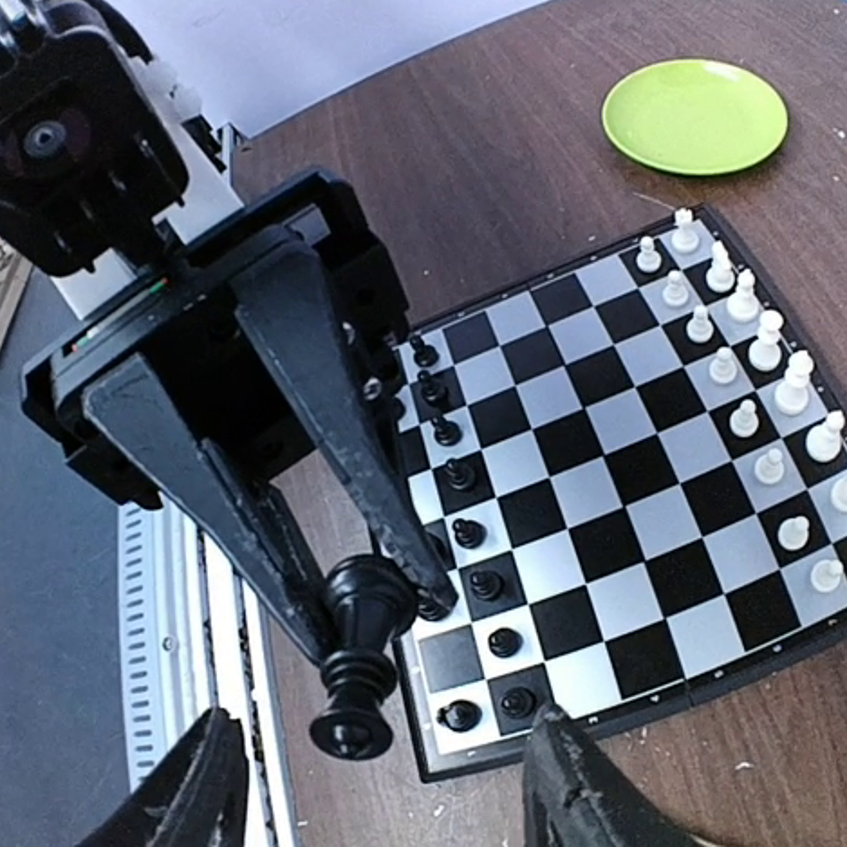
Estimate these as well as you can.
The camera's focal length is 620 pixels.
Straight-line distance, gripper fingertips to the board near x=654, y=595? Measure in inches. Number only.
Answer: 9.0
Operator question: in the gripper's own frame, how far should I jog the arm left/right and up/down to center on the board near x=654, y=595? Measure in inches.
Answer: right by 5.4 / down by 4.2
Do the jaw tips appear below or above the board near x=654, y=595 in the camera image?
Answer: below
